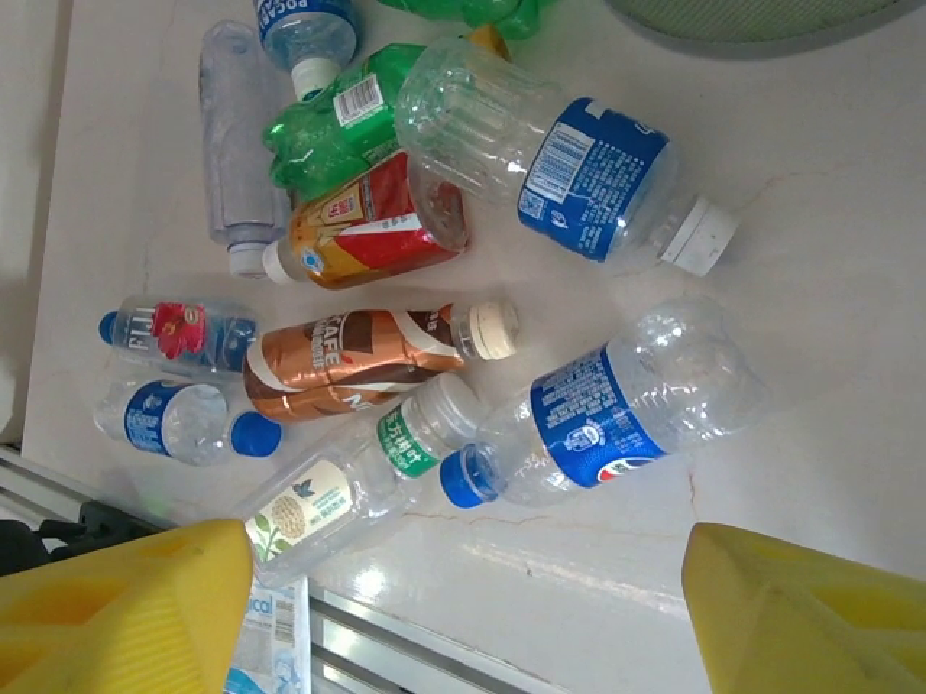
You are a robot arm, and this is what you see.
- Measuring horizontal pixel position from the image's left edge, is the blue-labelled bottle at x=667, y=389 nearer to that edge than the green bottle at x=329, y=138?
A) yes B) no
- B) no
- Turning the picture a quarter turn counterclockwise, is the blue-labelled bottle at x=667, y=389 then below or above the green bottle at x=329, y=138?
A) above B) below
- A) above
